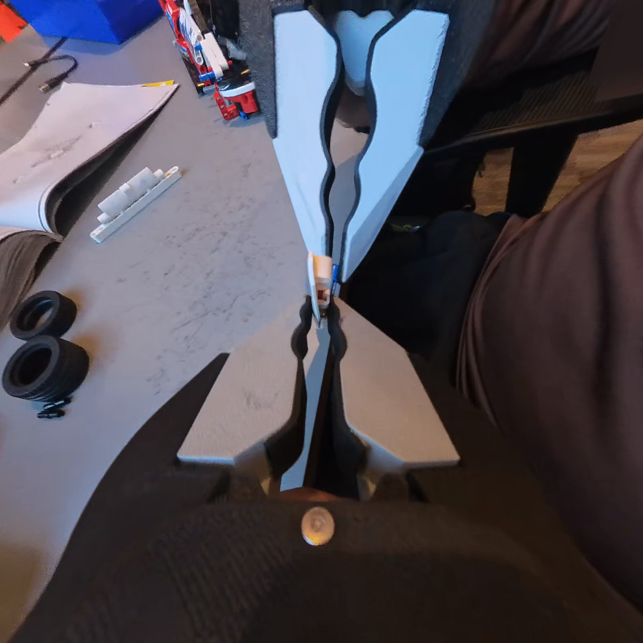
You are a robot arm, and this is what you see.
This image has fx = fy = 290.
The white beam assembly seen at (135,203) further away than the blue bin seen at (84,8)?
No.
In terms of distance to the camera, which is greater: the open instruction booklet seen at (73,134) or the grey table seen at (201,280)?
The open instruction booklet.
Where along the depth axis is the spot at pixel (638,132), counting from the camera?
1035 millimeters.
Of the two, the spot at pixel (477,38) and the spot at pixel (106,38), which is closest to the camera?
The spot at pixel (477,38).
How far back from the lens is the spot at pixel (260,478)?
69 millimeters.
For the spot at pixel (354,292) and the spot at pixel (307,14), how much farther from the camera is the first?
178 millimeters.
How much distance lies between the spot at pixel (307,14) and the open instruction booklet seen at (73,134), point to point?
409 millimeters.
